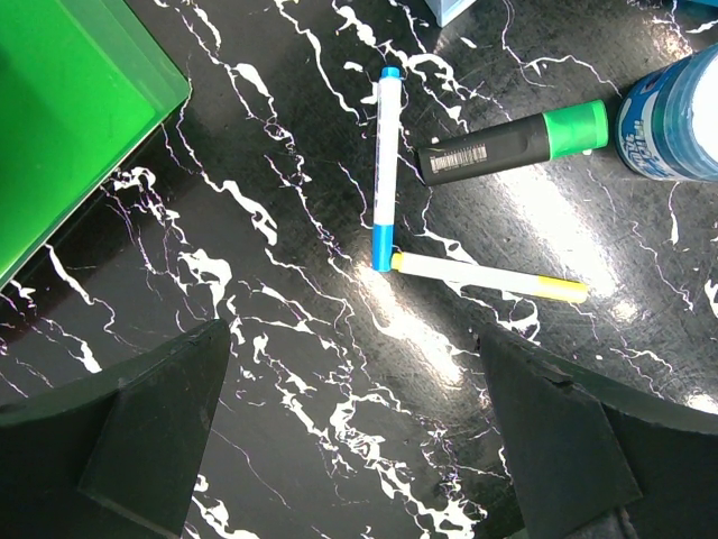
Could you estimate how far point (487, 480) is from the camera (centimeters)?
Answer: That's 31.5 cm.
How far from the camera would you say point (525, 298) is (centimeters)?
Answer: It's roughly 28.3 cm from the lens.
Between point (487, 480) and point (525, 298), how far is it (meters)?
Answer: Roughly 0.138 m.
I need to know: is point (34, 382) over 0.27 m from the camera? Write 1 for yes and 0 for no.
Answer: 1
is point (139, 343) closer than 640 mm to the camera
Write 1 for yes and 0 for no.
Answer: 1
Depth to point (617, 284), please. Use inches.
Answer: 10.8 in from the camera.
